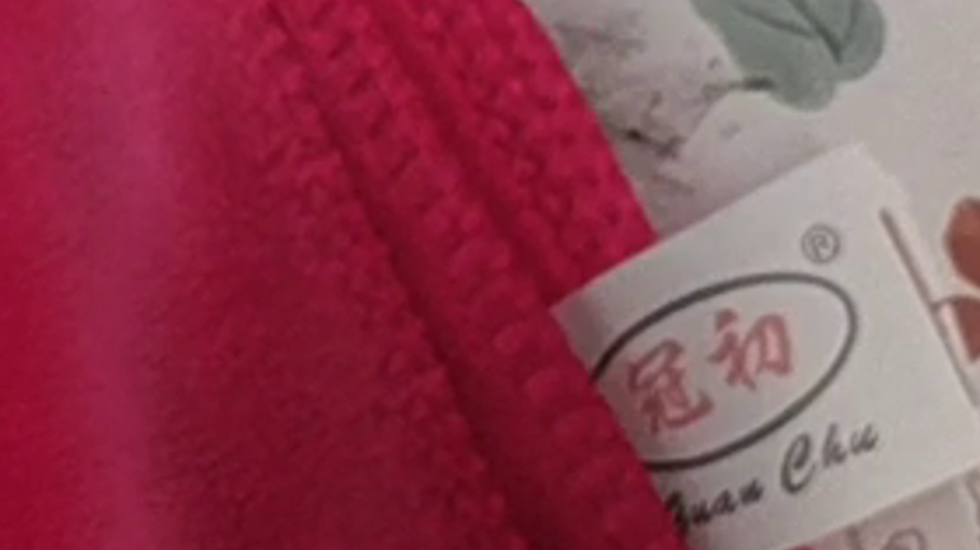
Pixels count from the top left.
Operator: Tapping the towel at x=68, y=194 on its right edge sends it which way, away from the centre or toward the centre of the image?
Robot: Away from the centre
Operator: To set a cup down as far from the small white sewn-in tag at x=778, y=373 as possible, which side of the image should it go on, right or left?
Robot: Left
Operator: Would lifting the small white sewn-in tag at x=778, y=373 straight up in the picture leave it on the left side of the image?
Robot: No
